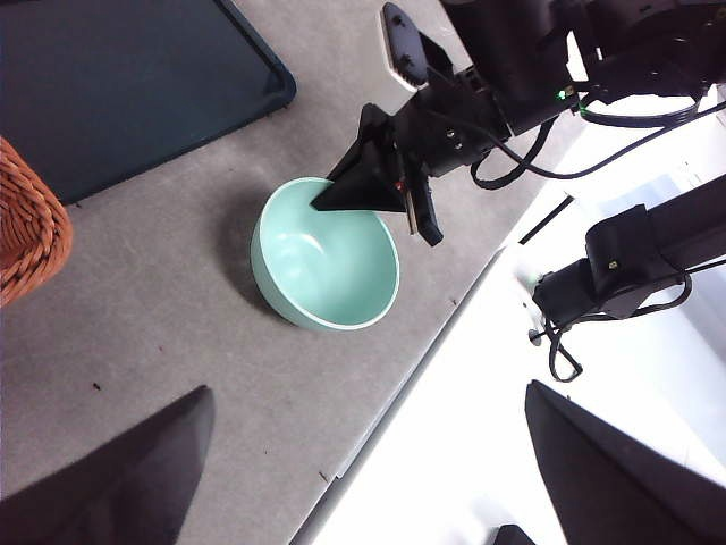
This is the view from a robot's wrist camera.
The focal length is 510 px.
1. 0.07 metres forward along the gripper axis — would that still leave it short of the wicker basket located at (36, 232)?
Yes.
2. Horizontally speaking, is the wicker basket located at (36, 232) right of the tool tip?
No.
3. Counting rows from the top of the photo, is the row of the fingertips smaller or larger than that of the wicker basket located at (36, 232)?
Larger.
